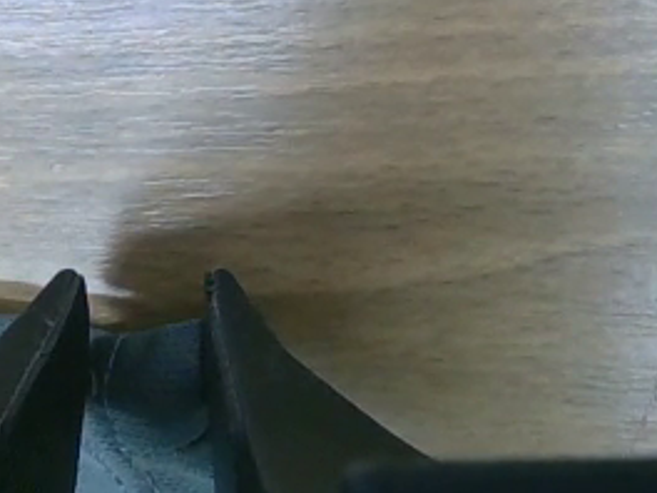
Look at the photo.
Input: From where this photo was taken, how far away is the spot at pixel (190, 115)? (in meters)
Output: about 0.143 m
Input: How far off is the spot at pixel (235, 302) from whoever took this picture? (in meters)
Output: about 0.131 m
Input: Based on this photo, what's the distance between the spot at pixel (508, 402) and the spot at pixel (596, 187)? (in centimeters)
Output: about 3.5 cm
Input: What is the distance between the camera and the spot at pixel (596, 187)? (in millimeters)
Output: about 137 mm
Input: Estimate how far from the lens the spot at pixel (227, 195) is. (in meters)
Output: about 0.146 m
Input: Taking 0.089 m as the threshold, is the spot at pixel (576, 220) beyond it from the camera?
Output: yes
